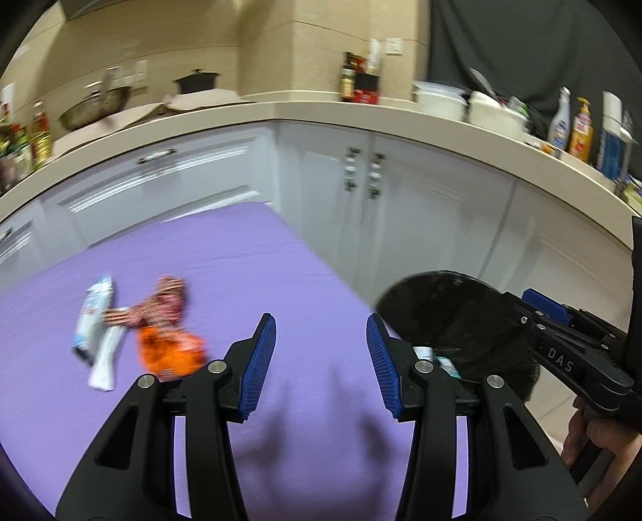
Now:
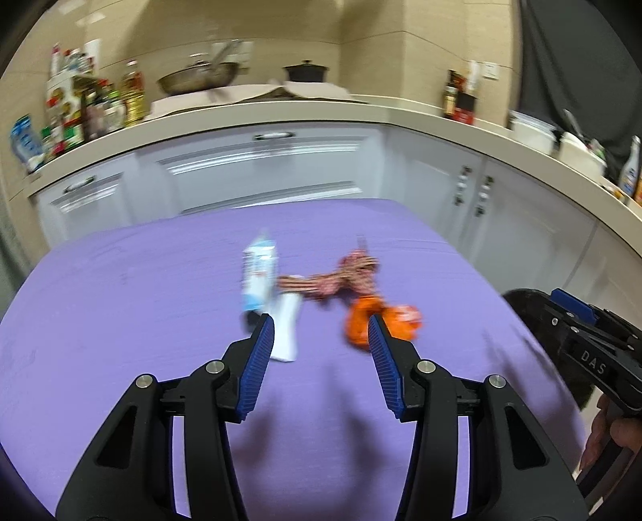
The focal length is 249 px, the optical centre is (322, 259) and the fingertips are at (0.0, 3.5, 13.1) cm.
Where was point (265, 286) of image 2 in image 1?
[92, 323]
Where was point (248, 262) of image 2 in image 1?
[87, 300]
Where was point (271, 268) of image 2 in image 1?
[103, 303]
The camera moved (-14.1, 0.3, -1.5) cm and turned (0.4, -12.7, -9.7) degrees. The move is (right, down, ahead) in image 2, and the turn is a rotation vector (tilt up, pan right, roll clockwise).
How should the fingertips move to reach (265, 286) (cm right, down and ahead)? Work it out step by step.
In image 1: (92, 323)
Lens distortion: too large to triangulate
Depth ≈ 22.1 cm
Right of the camera = (x - centre x) * depth / focal length = (265 - 322) * 22.1 / 249 = -5.1 cm
Down from the camera = (y - centre y) * depth / focal length = (286 - 259) * 22.1 / 249 = 2.4 cm
Offset = (right, down, depth) - fingertips = (-5.1, 2.4, 22.1) - (0.0, 3.5, 13.1) = (-5.1, -1.1, 9.0) cm
Between the fingers? no
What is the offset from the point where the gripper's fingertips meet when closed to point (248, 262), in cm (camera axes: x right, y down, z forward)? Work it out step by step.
In image 1: (87, 300)
Lens distortion: too large to triangulate
Depth ≈ 24.4 cm
Right of the camera ≈ -7.5 cm
Down from the camera ≈ 0.3 cm
Offset = (right, down, depth) - fingertips = (-7.5, 0.3, 24.4) - (0.0, 3.5, 13.1) = (-7.5, -3.2, 11.3) cm
Between the fingers? no
